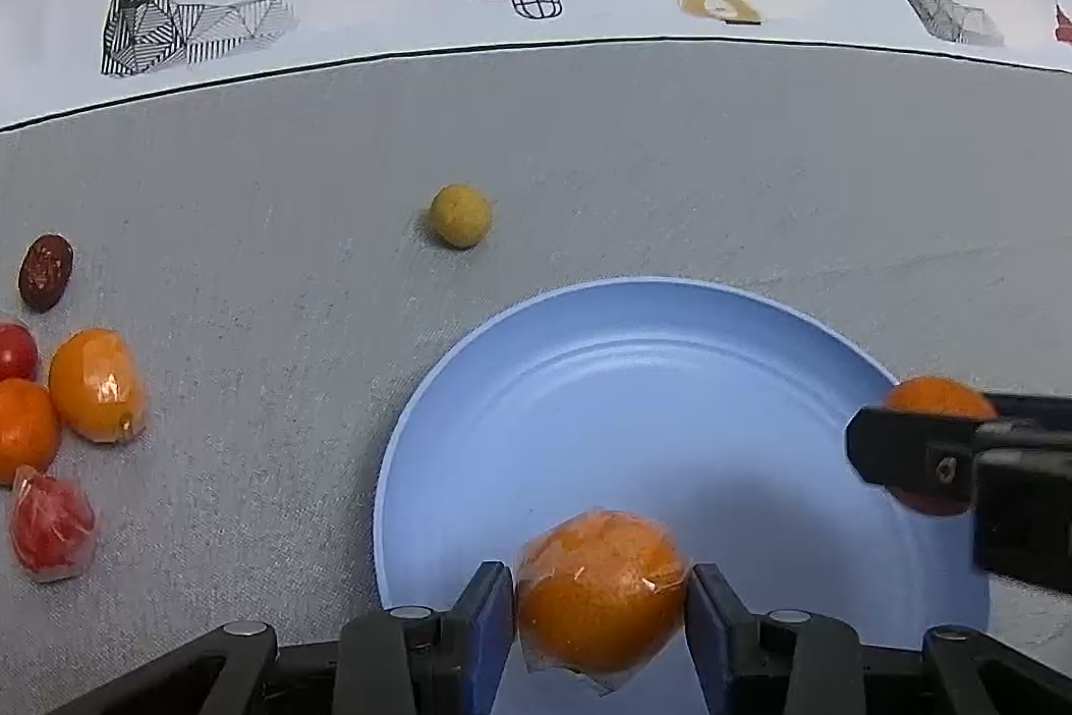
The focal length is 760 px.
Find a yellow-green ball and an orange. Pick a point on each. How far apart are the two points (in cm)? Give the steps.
Yellow-green ball: pixel (459, 215), depth ~ 30.5 cm
Orange: pixel (97, 390), depth ~ 21.0 cm
Gap across the image ~ 13.1 cm
Depth gap = 30.5 - 21.0 = 9.5 cm
Straight-line distance = sqrt(gap across the image**2 + depth gap**2) = sqrt(13.1**2 + 9.5**2) = 16.2 cm
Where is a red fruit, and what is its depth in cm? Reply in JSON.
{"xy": [1, 353], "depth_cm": 21.0}
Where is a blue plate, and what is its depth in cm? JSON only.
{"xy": [696, 408], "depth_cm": 27.6}
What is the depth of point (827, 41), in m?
0.506
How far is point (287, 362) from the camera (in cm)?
26.3
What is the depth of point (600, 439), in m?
0.262
